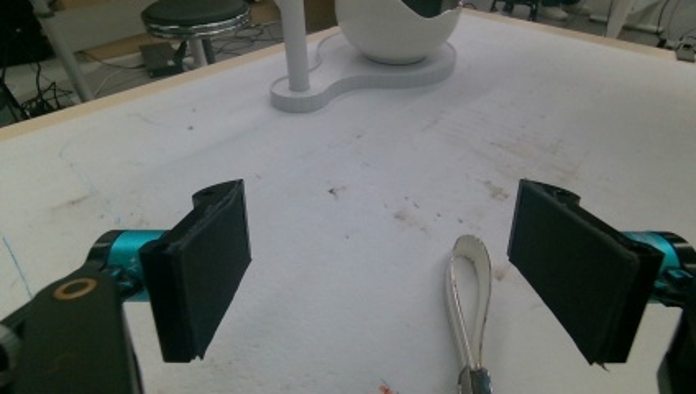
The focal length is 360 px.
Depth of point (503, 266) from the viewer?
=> Roughly 0.207 m from the viewpoint.
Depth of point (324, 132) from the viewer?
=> Roughly 0.316 m from the viewpoint.
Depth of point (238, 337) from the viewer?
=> Roughly 0.174 m from the viewpoint.
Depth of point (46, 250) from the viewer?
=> Roughly 0.213 m from the viewpoint.
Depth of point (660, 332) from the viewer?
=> Roughly 0.178 m from the viewpoint.
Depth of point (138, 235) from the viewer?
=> Roughly 0.081 m from the viewpoint.
